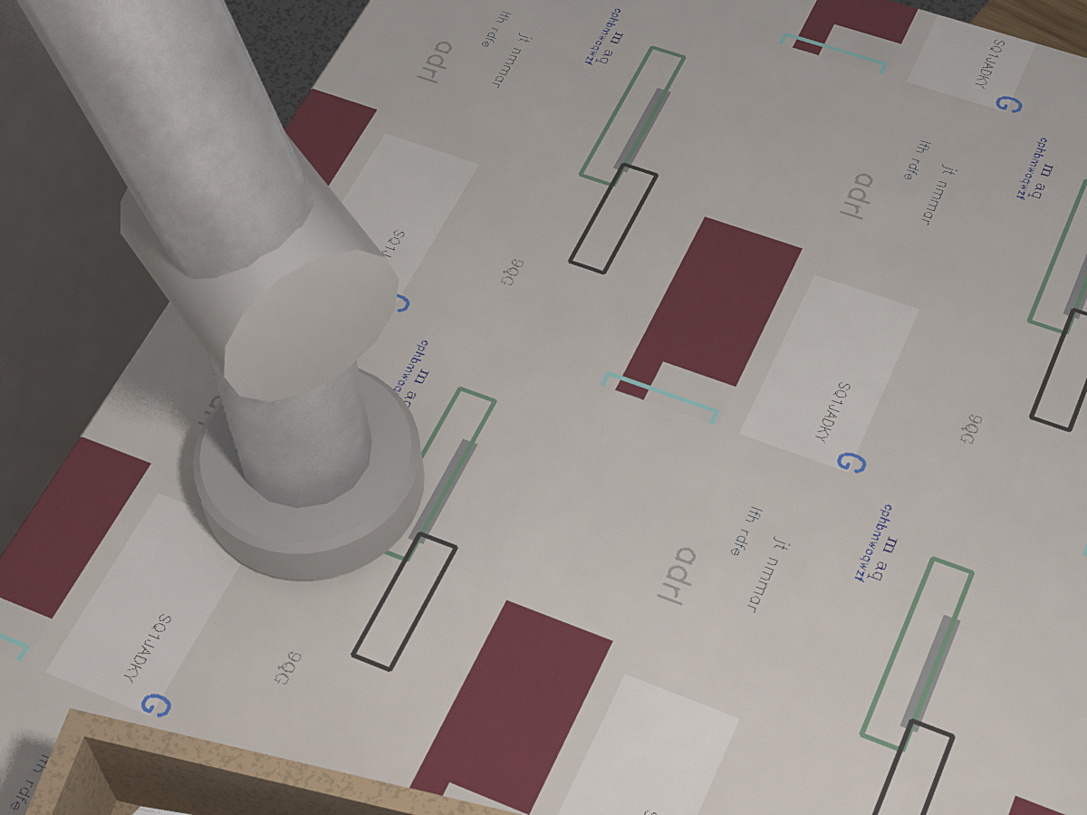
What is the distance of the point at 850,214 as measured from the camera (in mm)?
1212

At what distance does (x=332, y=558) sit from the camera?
3.539 ft

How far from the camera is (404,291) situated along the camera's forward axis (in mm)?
1195

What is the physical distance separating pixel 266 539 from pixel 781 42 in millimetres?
447

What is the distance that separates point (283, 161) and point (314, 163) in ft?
1.175

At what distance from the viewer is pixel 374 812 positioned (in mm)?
957

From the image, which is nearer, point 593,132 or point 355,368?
point 355,368

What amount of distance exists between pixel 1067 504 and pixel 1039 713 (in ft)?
0.389

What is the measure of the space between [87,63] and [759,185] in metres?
0.522

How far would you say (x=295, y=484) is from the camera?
106.3 cm

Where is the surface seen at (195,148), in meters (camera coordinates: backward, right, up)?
(-0.839, -0.134, 0.100)

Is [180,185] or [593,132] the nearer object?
[180,185]

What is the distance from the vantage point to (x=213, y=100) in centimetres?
82.6

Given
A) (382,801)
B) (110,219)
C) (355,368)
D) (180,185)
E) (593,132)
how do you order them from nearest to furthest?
1. (180,185)
2. (382,801)
3. (355,368)
4. (593,132)
5. (110,219)

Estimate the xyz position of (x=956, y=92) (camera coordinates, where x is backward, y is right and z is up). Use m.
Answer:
(-1.258, 0.238, 0.182)

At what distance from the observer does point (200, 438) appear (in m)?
1.107

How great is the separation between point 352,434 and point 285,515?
2.27 inches

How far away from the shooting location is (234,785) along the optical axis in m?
0.975

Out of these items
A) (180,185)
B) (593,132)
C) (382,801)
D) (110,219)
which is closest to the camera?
(180,185)

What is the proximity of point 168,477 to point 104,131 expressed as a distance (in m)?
0.333

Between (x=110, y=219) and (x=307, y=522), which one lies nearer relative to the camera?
(x=307, y=522)

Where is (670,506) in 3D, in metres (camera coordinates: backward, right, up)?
(-1.113, 0.065, -0.051)

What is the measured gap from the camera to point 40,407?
1.655 meters
